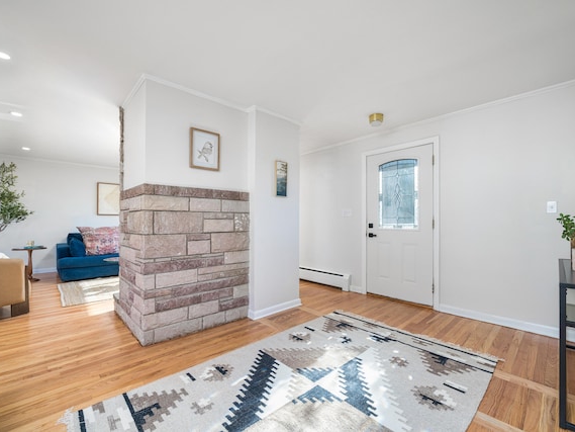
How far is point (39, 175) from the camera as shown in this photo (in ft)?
18.6

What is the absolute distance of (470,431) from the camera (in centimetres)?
138

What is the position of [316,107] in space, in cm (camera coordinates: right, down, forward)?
(33, -122, 305)

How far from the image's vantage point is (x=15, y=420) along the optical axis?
4.94 ft

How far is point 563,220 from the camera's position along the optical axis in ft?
6.13

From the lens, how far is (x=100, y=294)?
3994mm

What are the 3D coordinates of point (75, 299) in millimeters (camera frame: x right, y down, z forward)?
(-2863, 1134, 3726)

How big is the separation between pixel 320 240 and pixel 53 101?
3852 mm

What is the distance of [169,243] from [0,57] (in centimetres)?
193

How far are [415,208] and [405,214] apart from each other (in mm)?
155

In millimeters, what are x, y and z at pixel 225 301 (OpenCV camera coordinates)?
(-640, 896, 2842)

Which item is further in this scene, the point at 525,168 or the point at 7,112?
the point at 7,112

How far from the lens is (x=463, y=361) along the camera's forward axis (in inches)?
80.5

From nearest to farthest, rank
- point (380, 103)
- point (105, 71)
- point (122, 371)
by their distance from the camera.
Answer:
point (122, 371), point (105, 71), point (380, 103)

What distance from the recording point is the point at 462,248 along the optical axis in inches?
119

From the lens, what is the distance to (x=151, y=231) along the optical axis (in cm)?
238

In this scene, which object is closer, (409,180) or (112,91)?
(112,91)

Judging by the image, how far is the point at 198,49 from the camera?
6.74ft

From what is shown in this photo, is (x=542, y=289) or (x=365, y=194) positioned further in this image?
(x=365, y=194)

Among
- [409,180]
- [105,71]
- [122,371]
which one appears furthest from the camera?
[409,180]

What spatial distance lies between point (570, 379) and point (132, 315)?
350 cm

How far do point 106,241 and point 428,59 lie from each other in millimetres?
6061

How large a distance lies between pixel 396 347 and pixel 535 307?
1.50 meters
